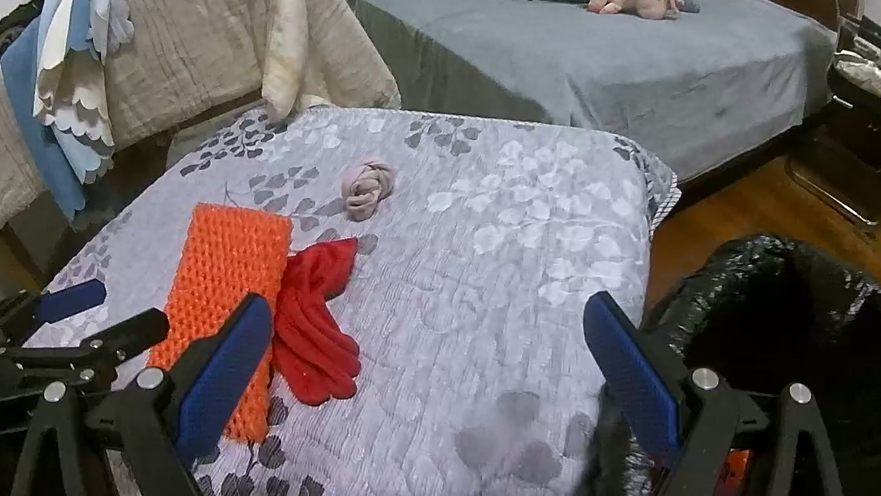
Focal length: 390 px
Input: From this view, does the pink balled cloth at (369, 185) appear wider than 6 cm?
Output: No
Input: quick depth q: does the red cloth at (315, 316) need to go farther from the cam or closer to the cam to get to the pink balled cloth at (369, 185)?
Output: Farther
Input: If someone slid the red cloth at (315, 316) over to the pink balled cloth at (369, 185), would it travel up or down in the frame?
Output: Up
